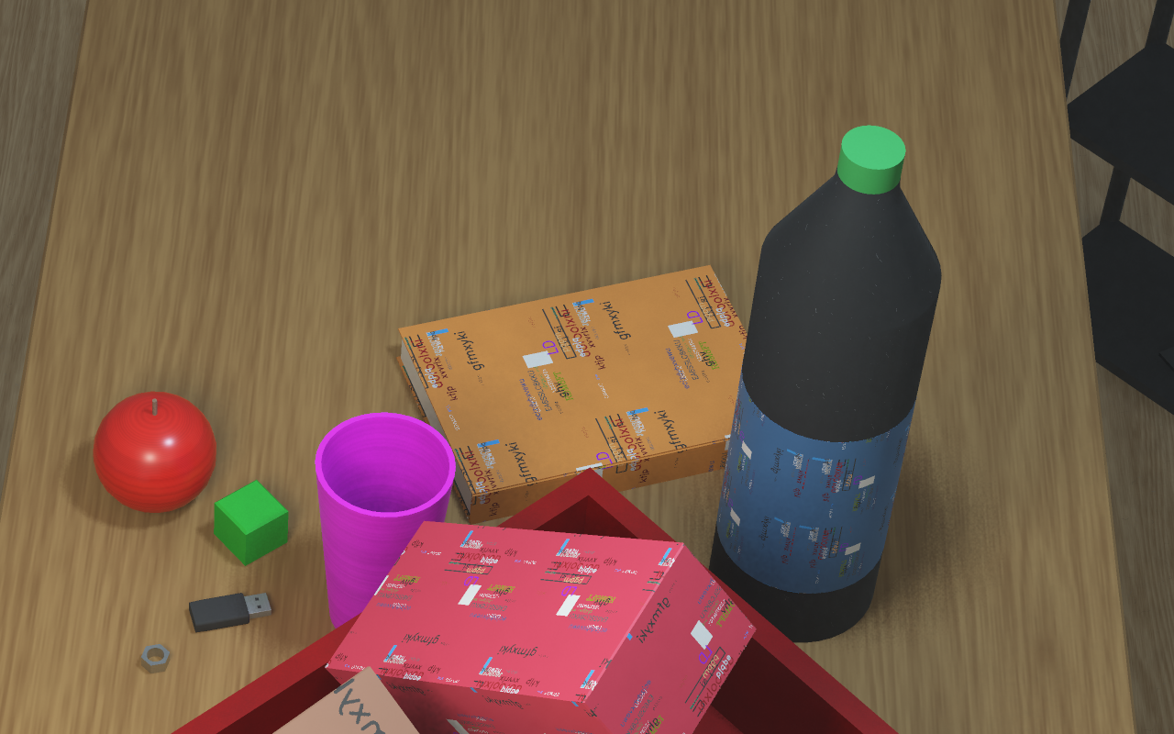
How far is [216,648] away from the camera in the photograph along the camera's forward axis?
183.7 cm

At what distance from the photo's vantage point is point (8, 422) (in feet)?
10.32

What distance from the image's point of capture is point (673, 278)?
2.01m

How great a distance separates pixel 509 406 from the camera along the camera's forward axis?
1937mm

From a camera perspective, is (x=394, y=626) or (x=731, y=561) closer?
(x=394, y=626)

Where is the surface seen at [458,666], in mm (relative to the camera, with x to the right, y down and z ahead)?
(-59, 137, 1646)

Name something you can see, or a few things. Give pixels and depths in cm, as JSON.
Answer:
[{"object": "block", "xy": [250, 522], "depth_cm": 186.1}, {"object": "USB stick", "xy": [227, 611], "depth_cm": 184.5}]

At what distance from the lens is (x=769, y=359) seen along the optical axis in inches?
68.58

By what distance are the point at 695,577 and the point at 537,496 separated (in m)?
0.31

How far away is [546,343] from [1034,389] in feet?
0.91

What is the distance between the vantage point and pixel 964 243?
6.848 feet

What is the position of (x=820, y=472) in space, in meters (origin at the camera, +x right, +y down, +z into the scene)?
(0.115, 0.052, 1.775)

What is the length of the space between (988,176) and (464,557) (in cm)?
55.4

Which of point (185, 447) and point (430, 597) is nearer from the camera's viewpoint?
point (430, 597)

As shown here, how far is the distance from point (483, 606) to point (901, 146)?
289mm

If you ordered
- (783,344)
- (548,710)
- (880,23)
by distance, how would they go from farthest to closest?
(880,23)
(783,344)
(548,710)

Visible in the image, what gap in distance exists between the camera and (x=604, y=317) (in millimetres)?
1989

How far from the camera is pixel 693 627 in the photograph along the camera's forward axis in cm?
161.6
